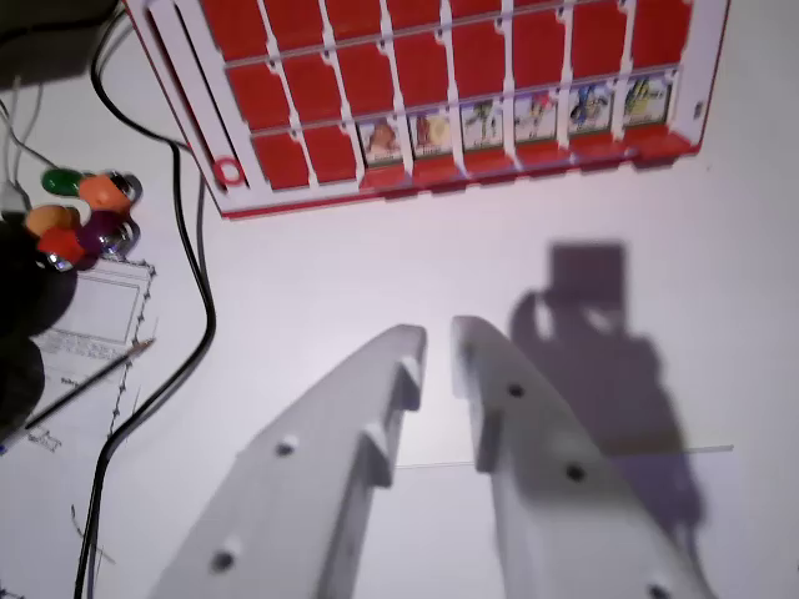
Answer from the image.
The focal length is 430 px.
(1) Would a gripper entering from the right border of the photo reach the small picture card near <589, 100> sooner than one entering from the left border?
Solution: yes
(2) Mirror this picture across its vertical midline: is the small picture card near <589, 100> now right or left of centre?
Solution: left
